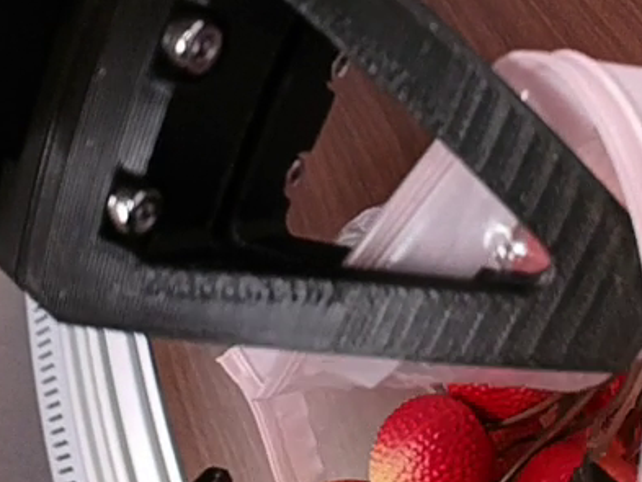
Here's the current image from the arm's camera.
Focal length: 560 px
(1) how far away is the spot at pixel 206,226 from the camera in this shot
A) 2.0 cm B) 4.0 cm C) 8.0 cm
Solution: C)
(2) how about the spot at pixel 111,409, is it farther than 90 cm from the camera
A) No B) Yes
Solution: A)
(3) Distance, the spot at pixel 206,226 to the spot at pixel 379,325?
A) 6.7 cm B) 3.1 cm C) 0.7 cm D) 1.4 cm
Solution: B)
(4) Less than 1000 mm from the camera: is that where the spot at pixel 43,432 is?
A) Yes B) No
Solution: A)
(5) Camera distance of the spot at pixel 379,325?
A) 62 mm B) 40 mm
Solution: A)
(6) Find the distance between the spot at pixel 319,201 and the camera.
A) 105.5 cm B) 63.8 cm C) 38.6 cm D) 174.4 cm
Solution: C)
